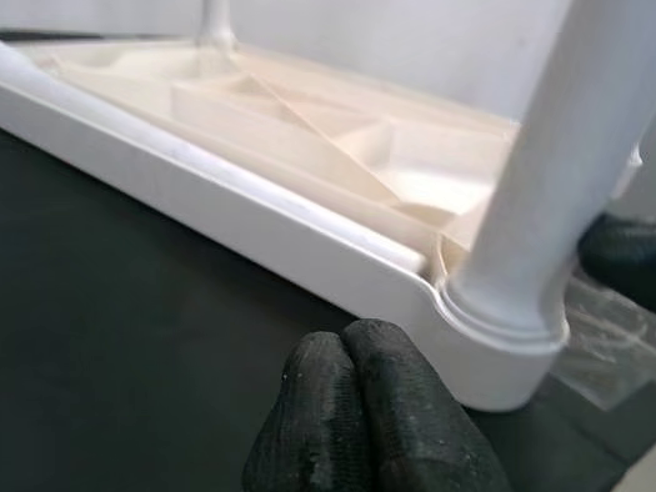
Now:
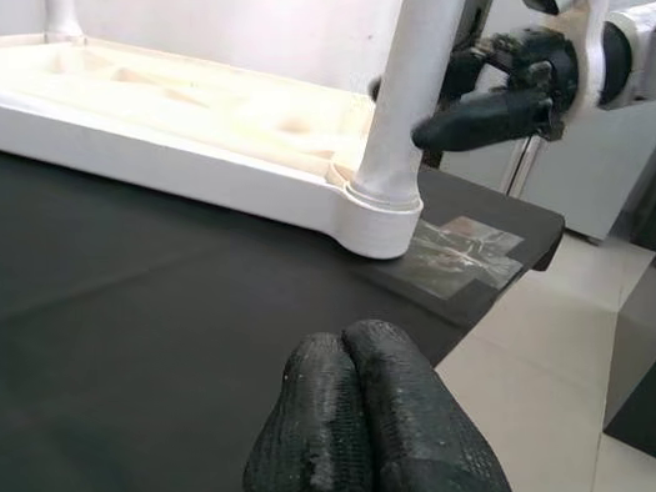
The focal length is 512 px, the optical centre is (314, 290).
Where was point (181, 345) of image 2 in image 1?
[219, 460]
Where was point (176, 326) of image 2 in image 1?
[219, 426]
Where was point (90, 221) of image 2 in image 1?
[152, 255]
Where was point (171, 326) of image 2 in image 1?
[213, 425]
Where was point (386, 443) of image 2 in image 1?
on the gripper
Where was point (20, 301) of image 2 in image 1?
[30, 366]
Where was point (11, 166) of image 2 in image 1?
[88, 180]
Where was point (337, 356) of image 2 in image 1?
on the gripper
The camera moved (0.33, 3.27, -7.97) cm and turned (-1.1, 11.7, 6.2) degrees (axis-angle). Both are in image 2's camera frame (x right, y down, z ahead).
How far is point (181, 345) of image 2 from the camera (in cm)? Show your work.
Same point in image 1: (219, 460)
Lens distortion: small
Without the rotation = (219, 460) rotated by (1.1, -11.7, -6.2) degrees = (126, 474)
Shift in y = 474 - 345 = 129 px
Pixels from centre = 474 - 290 = 184 px
Depth = (focal length * move down - pixels from centre * move ahead) / shift = (512 * 3.27 - 184 * (-7.97)) / 129 = (1674.24 - (-1466.48)) / 129 = 3140.72 / 129 = 24.3 cm
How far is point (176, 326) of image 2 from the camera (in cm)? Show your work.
Same point in image 1: (219, 426)
Lens distortion: small
Without the rotation = (219, 426) rotated by (1.1, -11.7, -6.2) degrees = (122, 439)
Shift in y = 439 - 326 = 113 px
Pixels from centre = 439 - 290 = 149 px
Depth = (focal length * move down - pixels from centre * move ahead) / shift = (512 * 3.27 - 149 * (-7.97)) / 113 = (1674.24 - (-1187.53)) / 113 = 2861.77 / 113 = 25.3 cm
